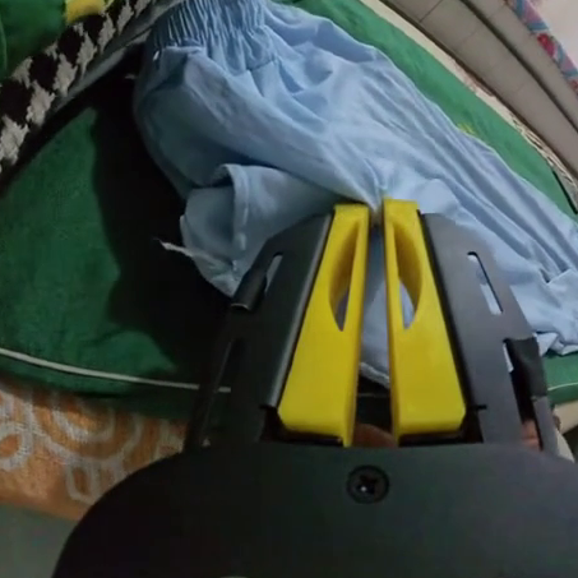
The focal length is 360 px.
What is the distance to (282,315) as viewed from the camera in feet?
0.286

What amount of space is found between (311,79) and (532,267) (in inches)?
18.39

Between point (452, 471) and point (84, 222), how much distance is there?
23.1 cm

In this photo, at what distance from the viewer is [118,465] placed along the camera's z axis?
0.620 ft

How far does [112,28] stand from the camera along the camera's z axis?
0.578ft

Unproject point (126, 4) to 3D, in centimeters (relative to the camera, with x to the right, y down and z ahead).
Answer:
(-11.6, -16.8, 17.4)

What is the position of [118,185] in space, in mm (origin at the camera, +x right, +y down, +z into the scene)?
(-119, -63, 228)

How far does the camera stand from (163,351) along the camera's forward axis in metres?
0.214

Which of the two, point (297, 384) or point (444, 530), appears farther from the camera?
point (297, 384)

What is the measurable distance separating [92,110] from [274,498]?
0.912ft

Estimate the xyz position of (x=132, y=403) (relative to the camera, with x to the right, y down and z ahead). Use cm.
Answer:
(-9.3, 6.8, 20.2)

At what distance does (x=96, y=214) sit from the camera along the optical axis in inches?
8.48

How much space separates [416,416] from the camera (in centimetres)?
6.6

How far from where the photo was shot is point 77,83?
169mm

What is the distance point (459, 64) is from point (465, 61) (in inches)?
1.25

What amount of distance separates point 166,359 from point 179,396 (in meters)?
0.023

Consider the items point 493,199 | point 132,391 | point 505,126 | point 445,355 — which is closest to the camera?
point 445,355

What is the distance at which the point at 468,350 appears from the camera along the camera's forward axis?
7.1 cm

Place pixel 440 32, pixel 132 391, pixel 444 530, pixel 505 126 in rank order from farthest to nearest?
pixel 440 32, pixel 505 126, pixel 132 391, pixel 444 530

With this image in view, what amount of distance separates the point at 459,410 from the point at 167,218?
222 mm

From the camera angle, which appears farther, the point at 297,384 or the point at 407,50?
the point at 407,50

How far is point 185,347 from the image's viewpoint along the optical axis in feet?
0.729
